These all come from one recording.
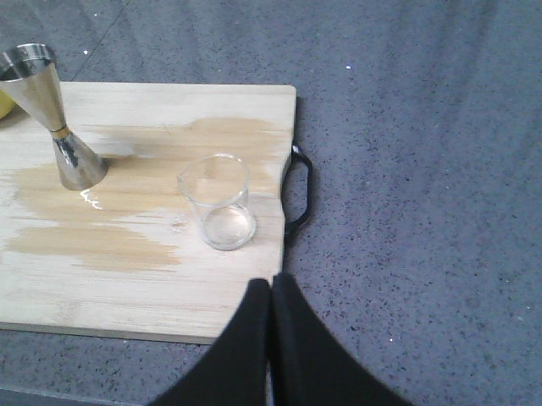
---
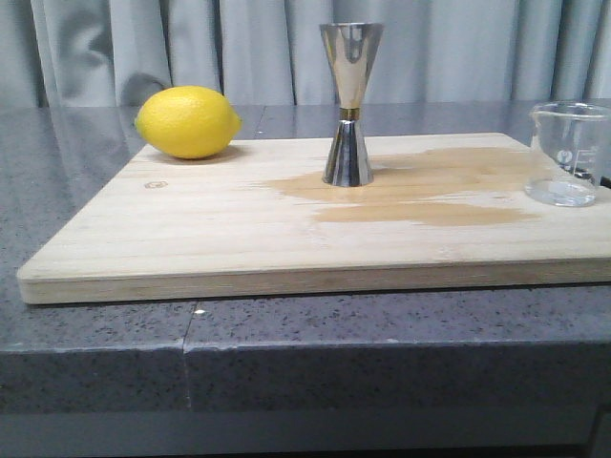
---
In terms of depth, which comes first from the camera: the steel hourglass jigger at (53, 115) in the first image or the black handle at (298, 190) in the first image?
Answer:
steel hourglass jigger
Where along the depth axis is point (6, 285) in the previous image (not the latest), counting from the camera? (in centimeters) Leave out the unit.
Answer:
30.6
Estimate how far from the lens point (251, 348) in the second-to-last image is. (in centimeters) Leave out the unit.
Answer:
7.8
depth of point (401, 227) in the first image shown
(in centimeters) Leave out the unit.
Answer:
34.0
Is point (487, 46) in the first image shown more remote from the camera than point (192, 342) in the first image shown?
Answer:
Yep
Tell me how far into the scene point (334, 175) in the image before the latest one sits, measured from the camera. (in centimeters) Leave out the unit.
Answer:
38.0
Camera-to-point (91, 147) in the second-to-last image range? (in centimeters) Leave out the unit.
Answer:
39.6
